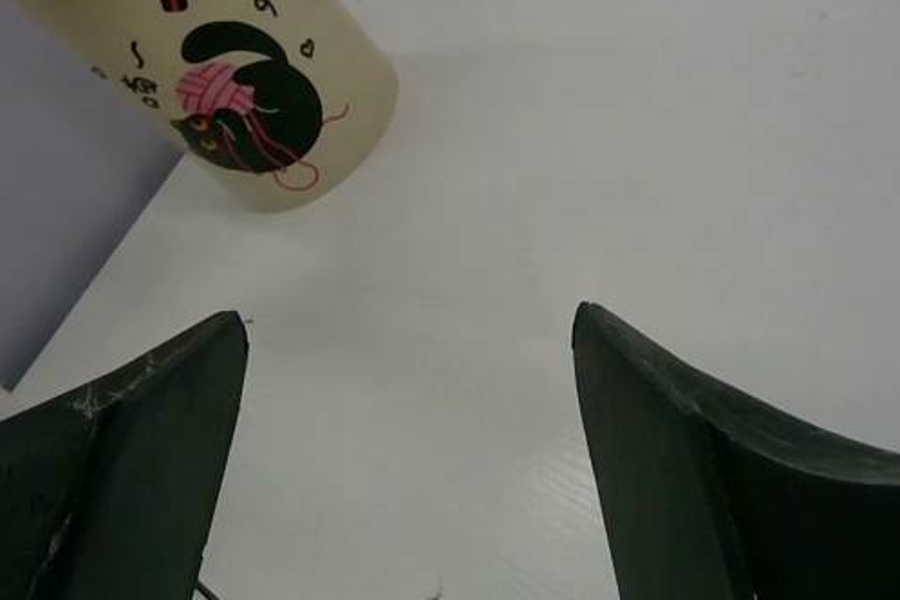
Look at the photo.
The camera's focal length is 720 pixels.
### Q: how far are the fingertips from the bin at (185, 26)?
Approximately 41.3 cm.

